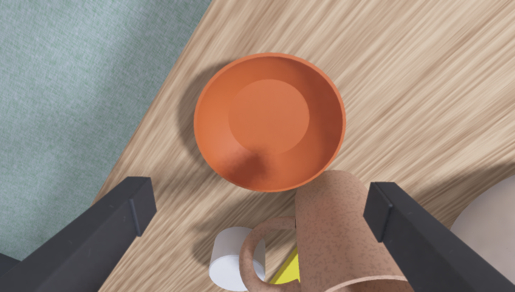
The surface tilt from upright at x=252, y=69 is 43 deg.
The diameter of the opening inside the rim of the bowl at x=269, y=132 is 0.091 metres.
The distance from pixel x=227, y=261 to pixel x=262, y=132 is 0.113 metres.
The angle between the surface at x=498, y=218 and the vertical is 19 deg.
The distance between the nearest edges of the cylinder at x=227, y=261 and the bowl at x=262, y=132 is 0.064 metres.
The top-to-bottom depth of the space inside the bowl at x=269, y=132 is 0.020 metres.
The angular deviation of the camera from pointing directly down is 28 deg.
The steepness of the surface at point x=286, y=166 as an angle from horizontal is 45 deg.
